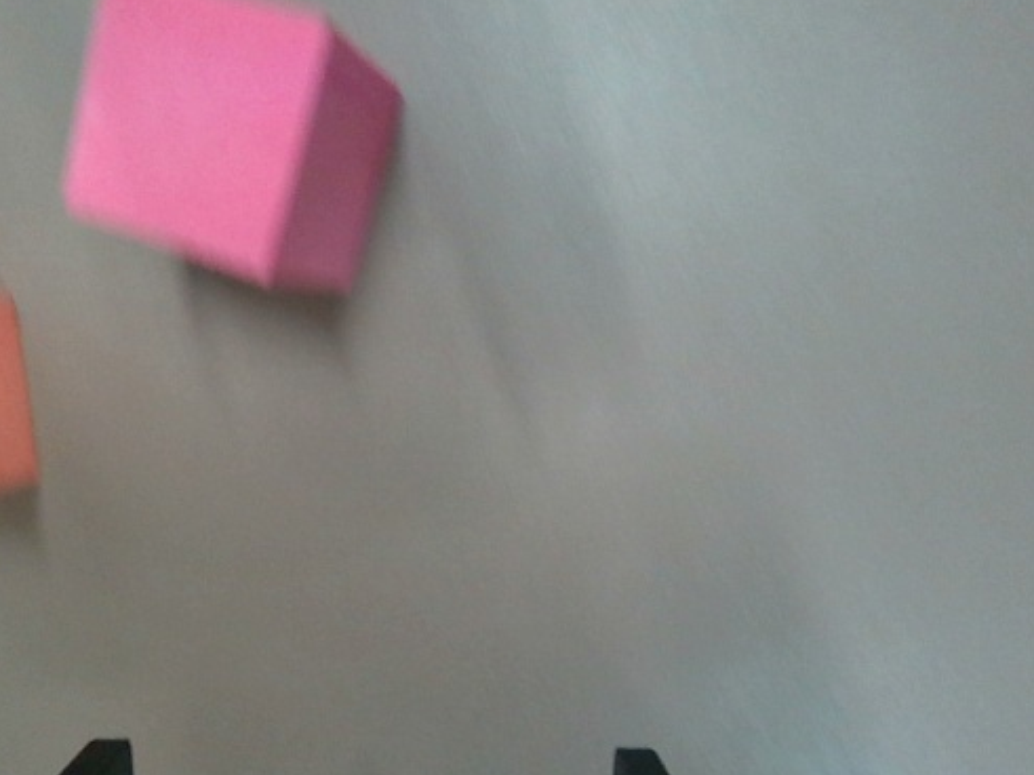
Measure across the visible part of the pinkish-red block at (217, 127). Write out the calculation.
Real size ≈ 8.6 cm
Opposite edges: (78, 89), (386, 175)
Apparent size = √((386 - 78)² + (175 - 89)²) = 320 px
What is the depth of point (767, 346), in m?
0.229
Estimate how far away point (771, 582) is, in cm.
24.0
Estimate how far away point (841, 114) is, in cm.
21.5
